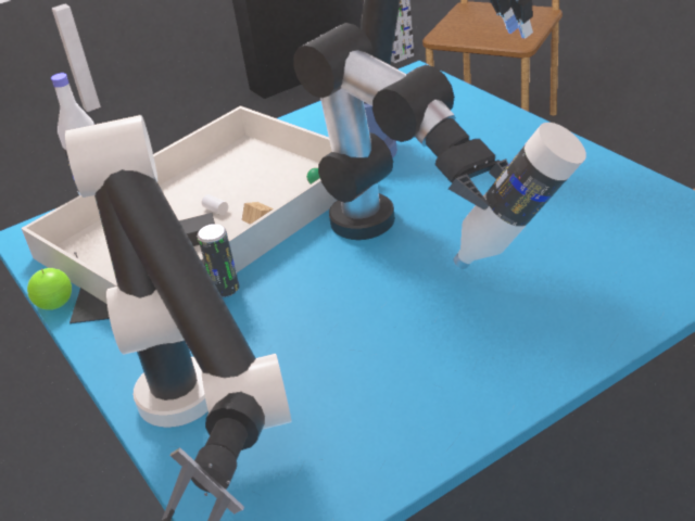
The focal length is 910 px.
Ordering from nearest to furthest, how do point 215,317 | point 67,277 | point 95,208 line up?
1. point 215,317
2. point 67,277
3. point 95,208

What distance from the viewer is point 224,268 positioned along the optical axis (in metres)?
1.651

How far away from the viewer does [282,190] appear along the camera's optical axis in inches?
77.66

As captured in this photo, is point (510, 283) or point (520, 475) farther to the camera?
point (520, 475)

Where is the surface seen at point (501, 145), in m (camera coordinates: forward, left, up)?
(2.023, -0.341, 0.254)

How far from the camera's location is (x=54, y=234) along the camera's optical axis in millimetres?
1890

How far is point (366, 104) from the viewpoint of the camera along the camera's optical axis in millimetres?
1944

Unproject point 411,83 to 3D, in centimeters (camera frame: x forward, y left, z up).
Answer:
(156.4, -10.9, 30.4)

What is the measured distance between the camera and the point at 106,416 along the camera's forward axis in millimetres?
1482

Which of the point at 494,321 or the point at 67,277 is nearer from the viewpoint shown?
the point at 494,321

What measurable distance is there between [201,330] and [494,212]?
1.736 ft

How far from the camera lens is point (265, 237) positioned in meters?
1.783

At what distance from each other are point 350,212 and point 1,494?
1398 mm

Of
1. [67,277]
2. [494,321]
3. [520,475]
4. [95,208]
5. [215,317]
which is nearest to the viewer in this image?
[215,317]

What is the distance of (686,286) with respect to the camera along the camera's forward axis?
1.574 m

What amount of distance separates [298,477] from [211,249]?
0.475 meters

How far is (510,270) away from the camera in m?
1.664

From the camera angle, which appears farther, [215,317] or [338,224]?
[338,224]

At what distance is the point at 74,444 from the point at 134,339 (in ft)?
4.664

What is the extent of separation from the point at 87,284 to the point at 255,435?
2.074ft

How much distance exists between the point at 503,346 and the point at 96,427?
1566 millimetres

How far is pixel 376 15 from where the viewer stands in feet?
6.045

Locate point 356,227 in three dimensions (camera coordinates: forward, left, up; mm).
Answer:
(1775, -18, 64)
